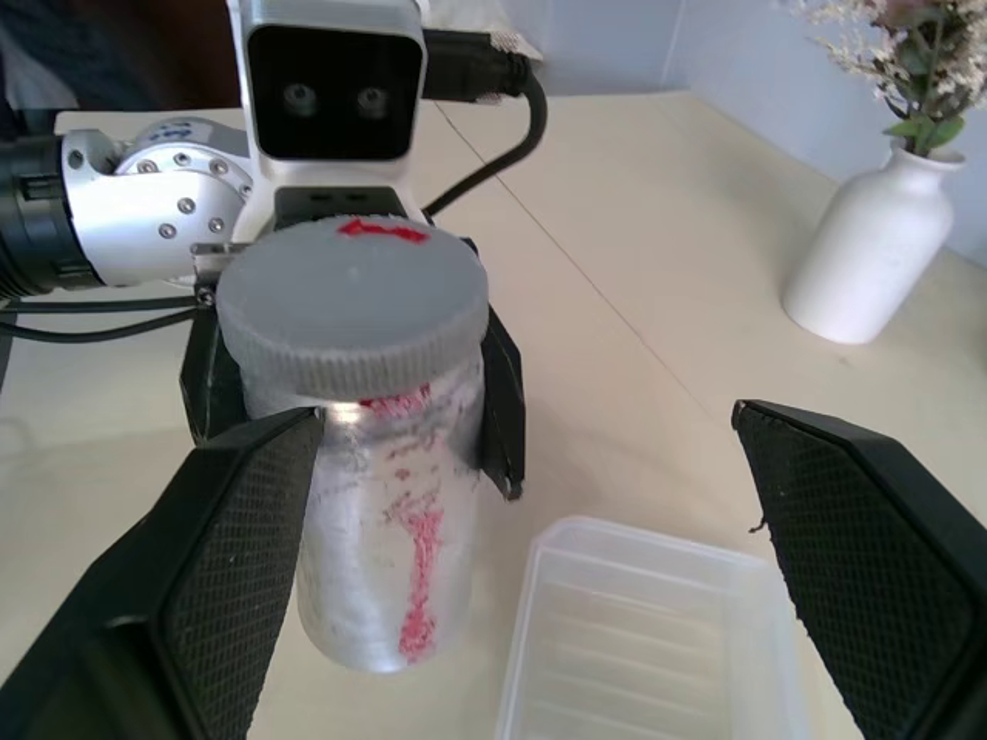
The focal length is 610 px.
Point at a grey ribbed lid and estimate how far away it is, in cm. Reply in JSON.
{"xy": [347, 307], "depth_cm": 10.9}
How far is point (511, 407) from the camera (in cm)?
13.8
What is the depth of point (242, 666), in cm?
7.0
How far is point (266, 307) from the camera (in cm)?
10.7
